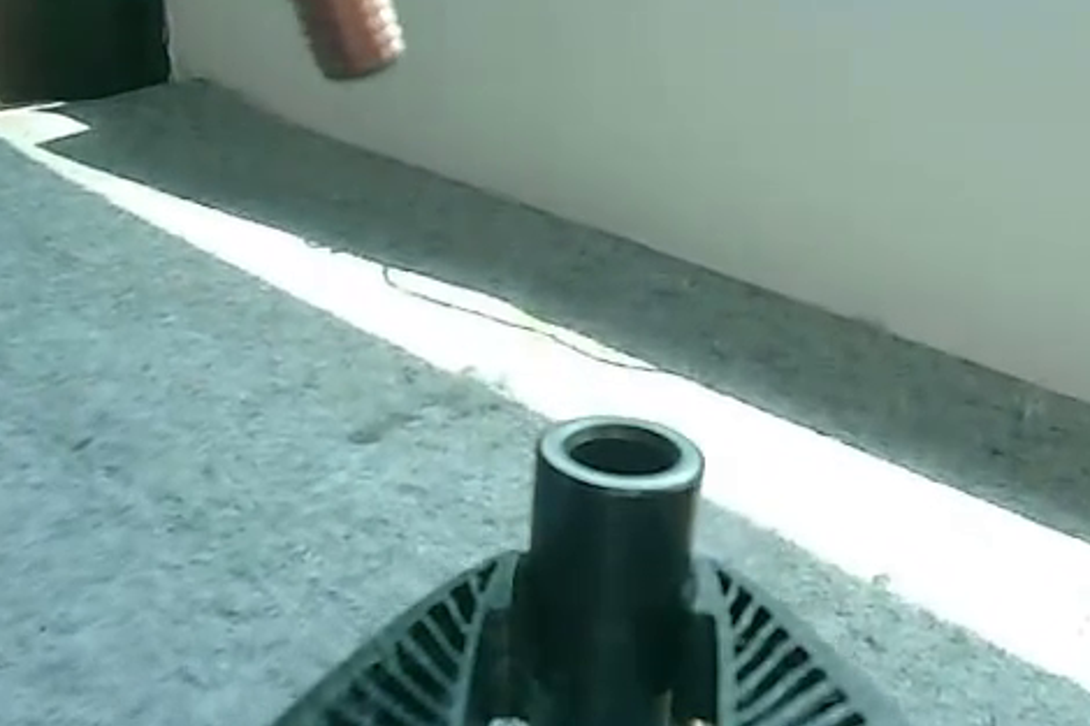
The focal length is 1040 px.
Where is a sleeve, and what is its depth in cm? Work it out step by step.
Position in the image: (611, 569)
Edges: (530, 578), (685, 594)
Size in the image = sqrt((685 - 530)^2 + (594 - 578)^2) = 156 px
Physical size: about 1.8 cm
Distance from the camera = focal length * physical size / size in the image = 1040 * 1.8 / 156 = 12.0 cm
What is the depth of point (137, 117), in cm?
66.4
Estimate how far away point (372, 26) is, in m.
0.101
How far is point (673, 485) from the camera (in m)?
0.114
